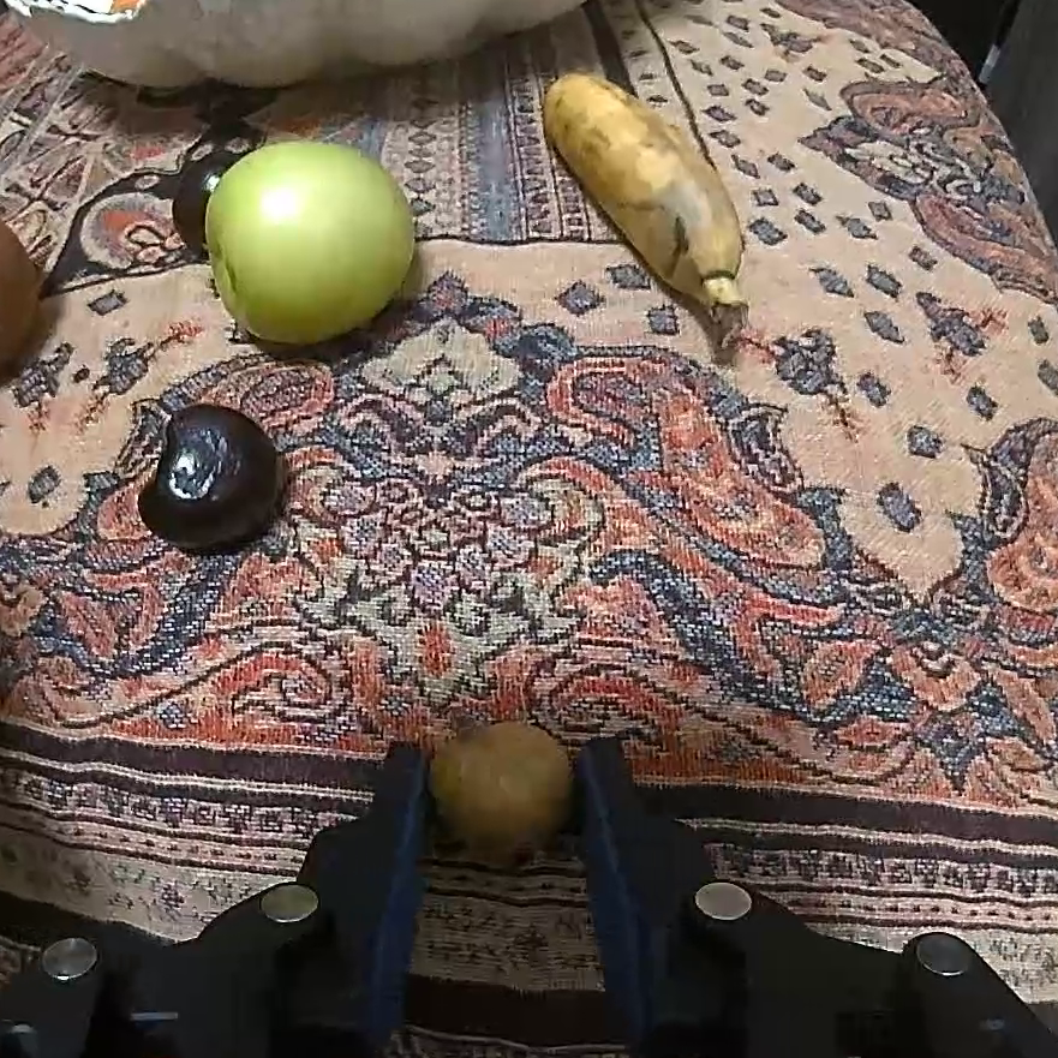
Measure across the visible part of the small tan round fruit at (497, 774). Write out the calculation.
Physical size ≈ 2.1 cm
Edges: (475, 729), (534, 848)
Apparent size = √((534 - 475)² + (848 - 729)²) = 133 px
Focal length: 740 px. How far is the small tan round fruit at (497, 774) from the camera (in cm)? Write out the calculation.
Depth = focal length · physical size / apparent size = 740 · 2.1 / 133 = 11.7 cm
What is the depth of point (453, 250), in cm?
17.7
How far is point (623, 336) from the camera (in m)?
0.163
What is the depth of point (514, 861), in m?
0.116
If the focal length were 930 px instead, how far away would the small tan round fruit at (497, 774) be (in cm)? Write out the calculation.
Depth = focal length · physical size / apparent size = 930 · 2.1 / 133 = 14.7 cm
